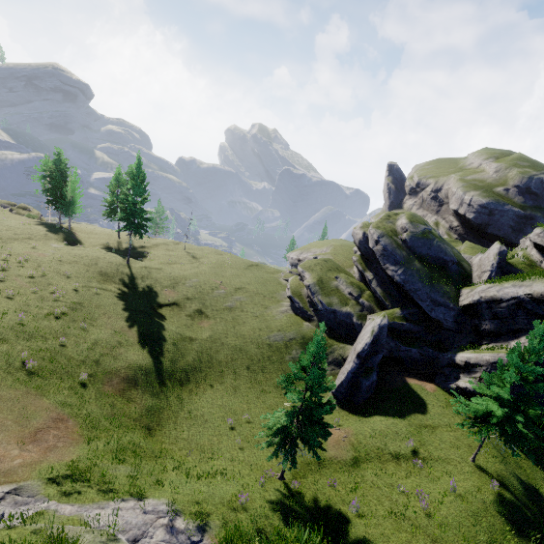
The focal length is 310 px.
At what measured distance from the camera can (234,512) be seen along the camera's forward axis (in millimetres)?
15051

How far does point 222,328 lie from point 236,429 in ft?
47.7

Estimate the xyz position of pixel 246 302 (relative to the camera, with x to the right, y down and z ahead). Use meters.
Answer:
(-3.43, 4.42, 43.40)

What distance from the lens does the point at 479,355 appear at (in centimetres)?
2513

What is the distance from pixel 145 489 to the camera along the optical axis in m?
15.6

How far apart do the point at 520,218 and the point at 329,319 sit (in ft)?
114

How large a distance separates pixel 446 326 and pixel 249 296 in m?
25.7

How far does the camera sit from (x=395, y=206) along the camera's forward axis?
2743 inches

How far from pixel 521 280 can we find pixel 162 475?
29495 millimetres

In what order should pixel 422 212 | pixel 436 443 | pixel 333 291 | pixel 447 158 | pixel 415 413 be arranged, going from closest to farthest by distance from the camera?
pixel 436 443 < pixel 415 413 < pixel 333 291 < pixel 422 212 < pixel 447 158

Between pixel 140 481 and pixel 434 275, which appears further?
pixel 434 275

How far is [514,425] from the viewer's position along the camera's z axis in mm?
17467

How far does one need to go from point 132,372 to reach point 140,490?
13286 millimetres

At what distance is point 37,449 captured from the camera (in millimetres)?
15921

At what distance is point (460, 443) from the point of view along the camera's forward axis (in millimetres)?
22023

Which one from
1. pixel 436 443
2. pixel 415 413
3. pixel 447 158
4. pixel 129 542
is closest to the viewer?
pixel 129 542

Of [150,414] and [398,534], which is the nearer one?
[398,534]

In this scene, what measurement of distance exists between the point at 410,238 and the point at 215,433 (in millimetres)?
28001

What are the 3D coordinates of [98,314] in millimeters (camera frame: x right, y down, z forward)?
(-17776, 4434, 32319)

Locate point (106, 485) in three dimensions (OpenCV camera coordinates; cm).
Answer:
(-793, 1031, 1491)

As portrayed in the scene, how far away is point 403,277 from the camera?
1283 inches

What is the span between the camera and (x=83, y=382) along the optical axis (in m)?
23.5
